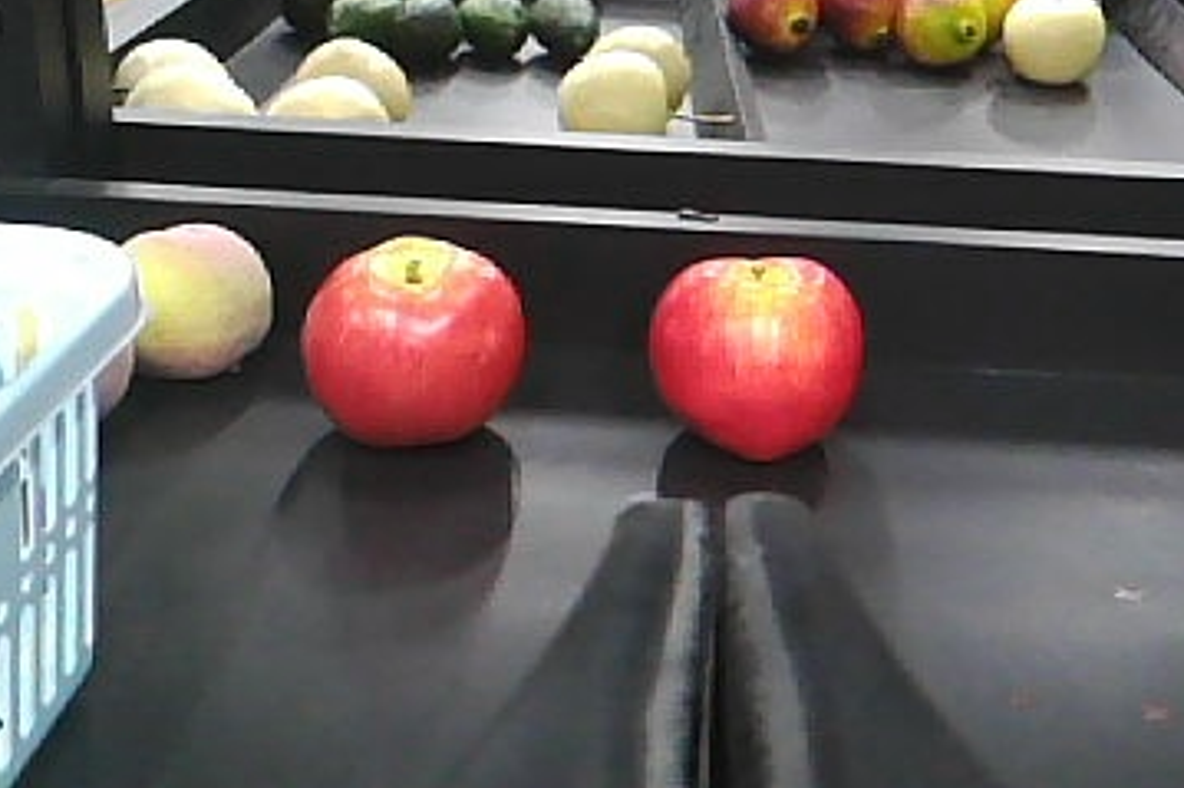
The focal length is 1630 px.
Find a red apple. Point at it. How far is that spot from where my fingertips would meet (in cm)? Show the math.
Where the fingertips would meet: at (712, 619), depth: about 12.0 cm
Red apple: at (760, 337), depth: about 71.0 cm
Ahead = object depth - fingertip depth = 71.0 - 12.0 = 59.0 cm
Right of the fingertips: about 2.1 cm
Down from the fingertips: about 2.4 cm
Distance = sqrt(ahead^2 + right^2 + down^2) = sqrt(59.0^2 + 2.1^2 + 2.4^2) = 59.1 cm
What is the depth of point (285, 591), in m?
0.629
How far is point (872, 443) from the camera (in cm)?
77.1
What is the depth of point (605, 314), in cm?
84.5
